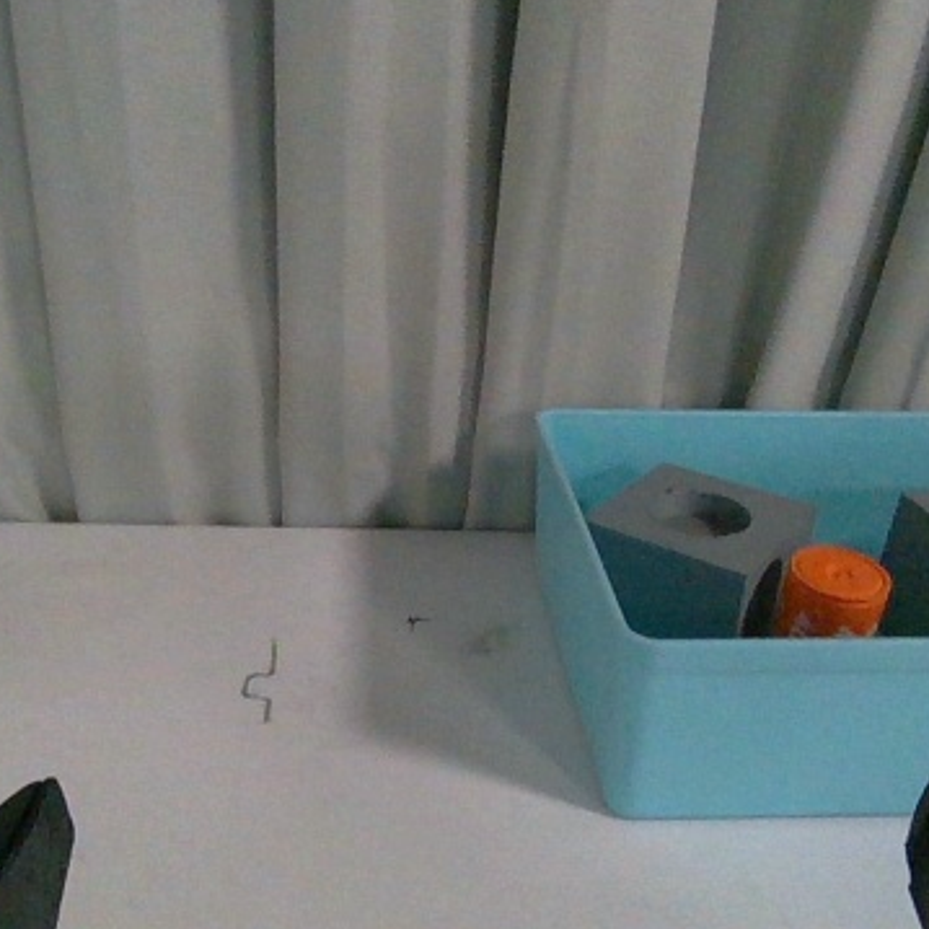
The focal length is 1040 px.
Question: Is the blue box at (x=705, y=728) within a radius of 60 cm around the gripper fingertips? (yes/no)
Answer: Yes.

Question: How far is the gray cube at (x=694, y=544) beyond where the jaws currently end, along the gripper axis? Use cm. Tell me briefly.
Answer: Estimated 36.2 cm.

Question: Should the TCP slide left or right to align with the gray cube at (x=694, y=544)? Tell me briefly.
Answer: Right.

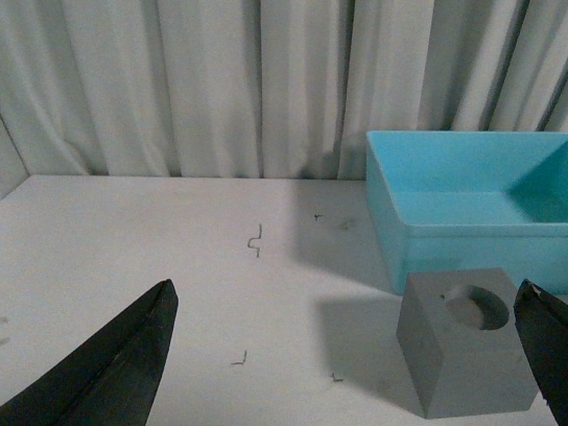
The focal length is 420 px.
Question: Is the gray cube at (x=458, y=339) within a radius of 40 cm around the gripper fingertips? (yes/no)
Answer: Yes.

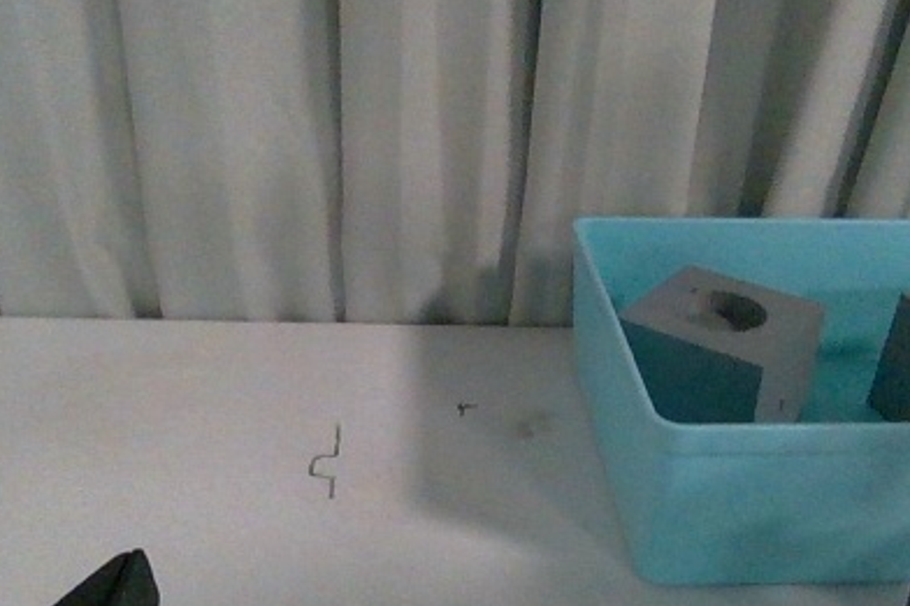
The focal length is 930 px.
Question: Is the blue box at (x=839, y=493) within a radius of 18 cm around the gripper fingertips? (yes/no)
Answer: No.

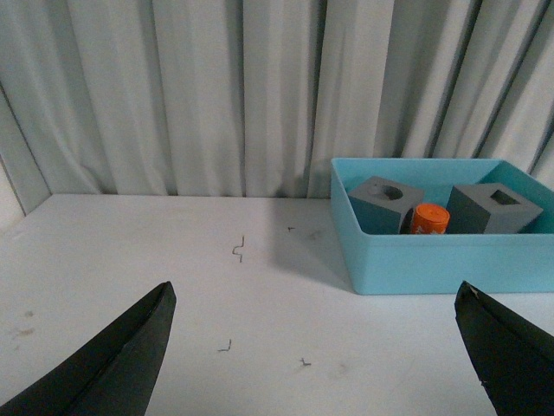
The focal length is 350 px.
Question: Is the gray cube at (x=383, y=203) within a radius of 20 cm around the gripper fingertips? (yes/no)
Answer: No.

